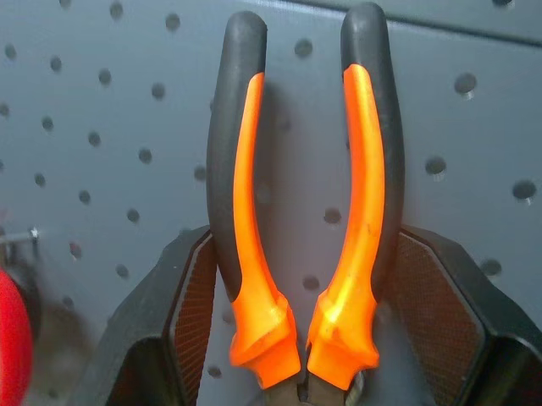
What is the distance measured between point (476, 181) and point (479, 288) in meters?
0.044

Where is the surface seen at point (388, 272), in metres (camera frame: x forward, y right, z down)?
(0.086, 0.031, 0.018)

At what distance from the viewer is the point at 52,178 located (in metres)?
0.137

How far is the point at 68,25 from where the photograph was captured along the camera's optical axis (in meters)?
0.124

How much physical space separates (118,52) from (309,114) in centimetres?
7.4

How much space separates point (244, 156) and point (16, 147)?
11.7 cm

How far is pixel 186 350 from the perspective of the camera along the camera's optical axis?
65 millimetres

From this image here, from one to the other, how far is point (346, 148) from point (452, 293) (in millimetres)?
54

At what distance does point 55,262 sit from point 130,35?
9.9 cm

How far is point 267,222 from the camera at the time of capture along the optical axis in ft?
0.374

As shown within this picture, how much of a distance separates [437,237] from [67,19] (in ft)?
0.488

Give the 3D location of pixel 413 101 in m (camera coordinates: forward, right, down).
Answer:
(0.099, 0.044, -0.030)

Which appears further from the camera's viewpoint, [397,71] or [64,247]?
[64,247]

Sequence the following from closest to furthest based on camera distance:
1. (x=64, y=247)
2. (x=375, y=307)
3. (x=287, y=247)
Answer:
1. (x=375, y=307)
2. (x=287, y=247)
3. (x=64, y=247)

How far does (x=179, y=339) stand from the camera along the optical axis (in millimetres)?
62

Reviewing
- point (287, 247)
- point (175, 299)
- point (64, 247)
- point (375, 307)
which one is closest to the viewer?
point (175, 299)

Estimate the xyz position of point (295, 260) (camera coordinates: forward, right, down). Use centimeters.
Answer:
(11.3, 1.0, 2.0)

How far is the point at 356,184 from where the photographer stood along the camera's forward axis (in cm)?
8.7

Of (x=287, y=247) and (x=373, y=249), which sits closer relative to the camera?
(x=373, y=249)

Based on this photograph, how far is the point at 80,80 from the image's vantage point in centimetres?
12.6

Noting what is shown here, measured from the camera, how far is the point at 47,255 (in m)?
0.143

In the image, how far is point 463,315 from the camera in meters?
0.062

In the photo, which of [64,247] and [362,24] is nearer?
[362,24]
